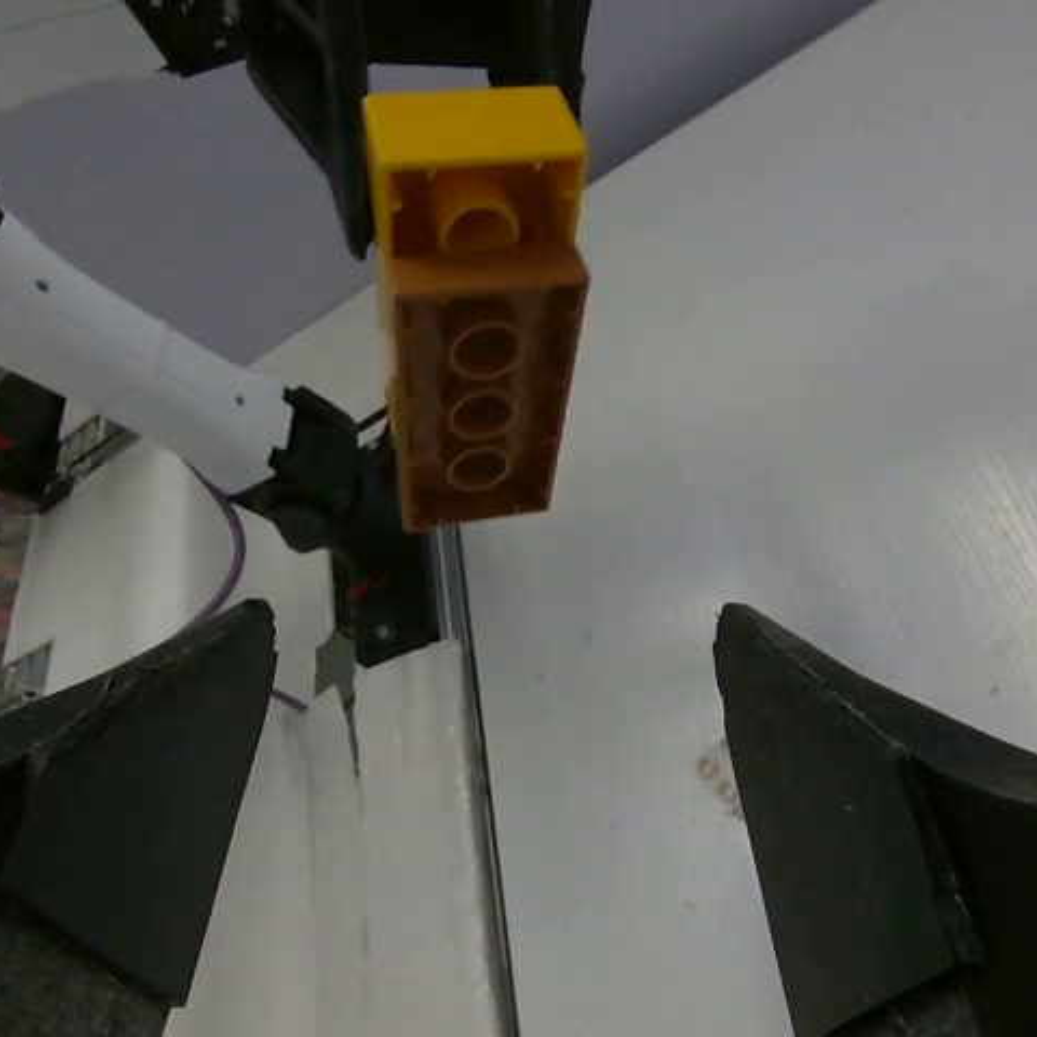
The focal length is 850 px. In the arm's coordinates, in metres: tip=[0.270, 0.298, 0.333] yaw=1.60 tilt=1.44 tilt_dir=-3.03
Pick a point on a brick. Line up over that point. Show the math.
Brick: pixel (474, 325)
Going straight down, the gripper lands at: (895, 862)
Offset right in the image ≈ 0.017 m (measured in the arm's xy plane; from this camera angle, the point appears left of the landing spot)
Offset up in the image ≈ 0.037 m
Image right, in the arm's axes = (cos(yaw), sin(yaw)) = (cos(1.60), sin(1.60)) = (-0.029, 1.000)
Image up, in the arm's axes = (-sin(yaw), cos(yaw)) = (-1.000, -0.029)
Move = offset right × image right + offset up × image up = 0.017 × (-0.029, 1.000) + 0.037 × (-1.000, -0.029) = (-0.037, 0.016) m
Target = tip + move = (0.270, 0.298) + (-0.037, 0.016) = (0.233, 0.314) m
Distance to move = √((-0.037)² + 0.016²) = 0.040 m
Lined up before the move (within 0.02 m)? 0.040 ≥ 0.02, so no
